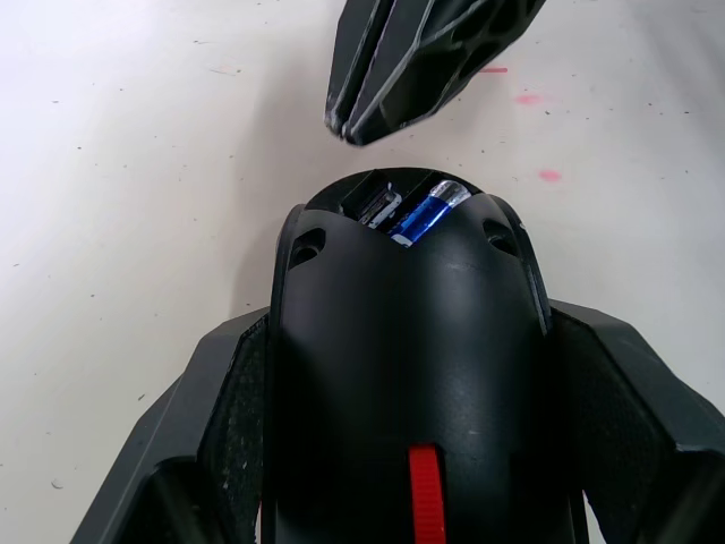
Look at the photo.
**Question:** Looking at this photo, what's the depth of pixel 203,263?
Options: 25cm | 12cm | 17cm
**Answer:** 12cm

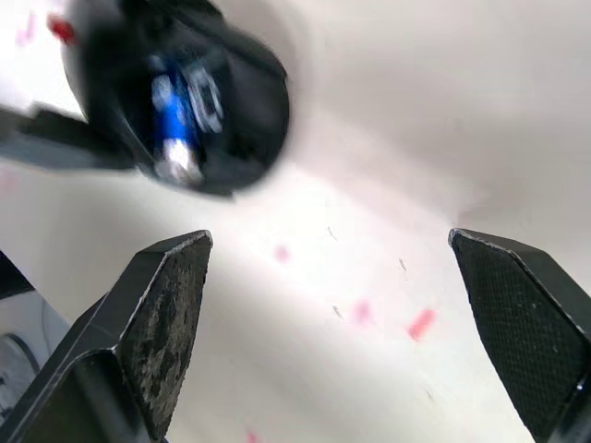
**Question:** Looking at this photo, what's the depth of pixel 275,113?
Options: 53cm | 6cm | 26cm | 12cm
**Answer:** 12cm

